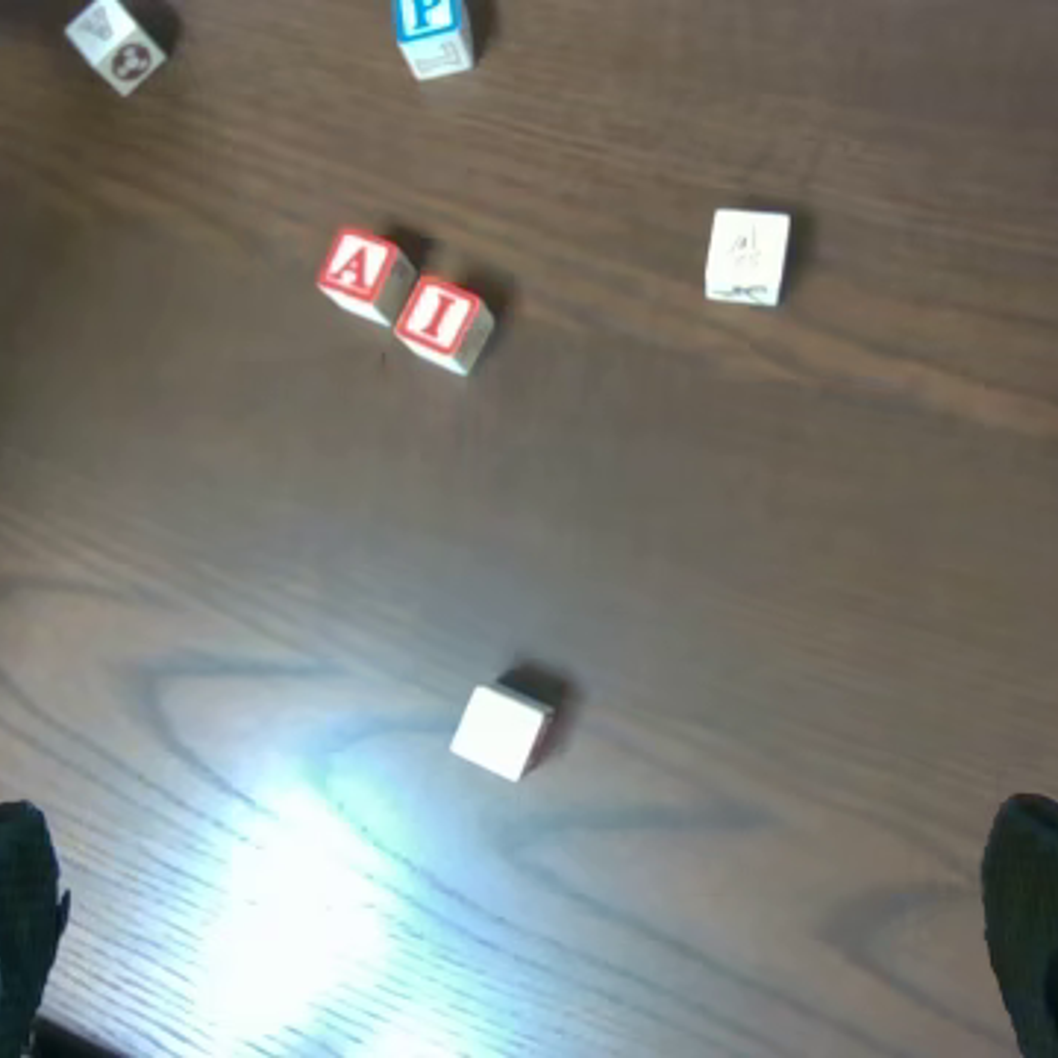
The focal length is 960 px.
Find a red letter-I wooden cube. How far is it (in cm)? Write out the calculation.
Location: (368, 277)
Endpoints: (350, 311), (384, 242)
Size in pixels = √((384 - 350)² + (311 - 242)²) = 77 px
Actual size ≈ 3.4 cm
Depth = focal length × actual size / size in pixels = 960 × 3.4 / 77 = 42.4 cm
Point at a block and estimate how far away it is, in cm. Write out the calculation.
Location: (745, 233)
Endpoints: (741, 300), (752, 213)
Size in pixels = √((752 - 741)² + (300 - 213)²) = 88 px
Actual size ≈ 3.6 cm
Depth = focal length × actual size / size in pixels = 960 × 3.6 / 88 = 39.3 cm
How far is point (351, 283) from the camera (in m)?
0.426
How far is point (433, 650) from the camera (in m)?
0.429
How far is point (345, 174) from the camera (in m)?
0.468
